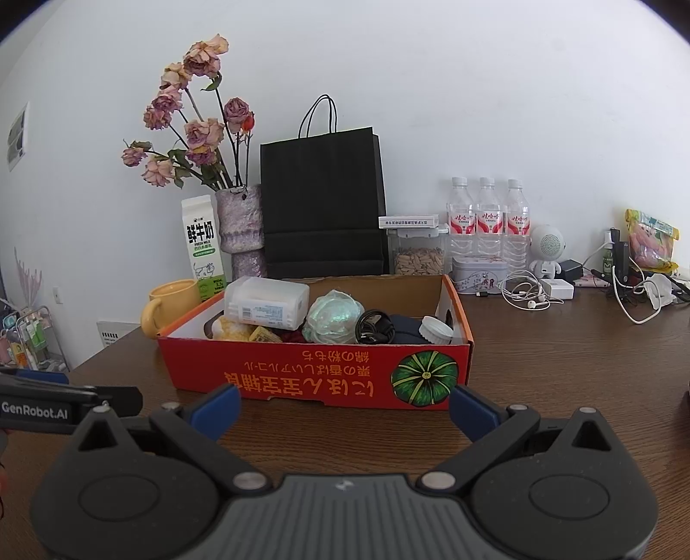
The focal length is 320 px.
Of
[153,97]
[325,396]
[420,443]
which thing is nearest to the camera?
[420,443]

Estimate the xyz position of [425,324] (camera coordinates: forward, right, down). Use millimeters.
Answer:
(343, 87, 14)

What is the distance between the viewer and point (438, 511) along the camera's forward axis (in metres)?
0.047

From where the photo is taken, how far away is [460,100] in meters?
0.559

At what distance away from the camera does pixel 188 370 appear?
0.320 meters

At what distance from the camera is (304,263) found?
2.181 feet

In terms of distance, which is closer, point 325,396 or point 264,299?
point 325,396

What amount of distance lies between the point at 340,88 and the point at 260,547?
2.587ft

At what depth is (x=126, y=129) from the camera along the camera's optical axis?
75.4 cm

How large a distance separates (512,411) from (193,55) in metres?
0.605

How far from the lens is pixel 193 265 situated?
25.53 inches

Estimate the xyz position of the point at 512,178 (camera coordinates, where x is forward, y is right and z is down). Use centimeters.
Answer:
(59.6, 36.7, -29.5)

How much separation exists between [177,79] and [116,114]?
562 millimetres

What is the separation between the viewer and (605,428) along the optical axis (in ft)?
0.203

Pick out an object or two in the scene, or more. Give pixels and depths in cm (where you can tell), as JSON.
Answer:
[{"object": "seed jar", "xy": [418, 254], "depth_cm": 59.6}, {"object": "red cardboard box", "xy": [302, 377], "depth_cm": 29.0}, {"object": "yellow mug", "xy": [170, 304], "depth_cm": 47.8}, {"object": "clear plastic swab container", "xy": [268, 304]}, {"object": "yellow plush toy", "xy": [233, 330], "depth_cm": 34.7}, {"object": "white cap", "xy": [436, 330], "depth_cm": 33.3}]

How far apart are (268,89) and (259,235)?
1.257 feet

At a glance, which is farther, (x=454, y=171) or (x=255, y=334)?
(x=454, y=171)

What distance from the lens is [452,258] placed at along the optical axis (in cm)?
62.7
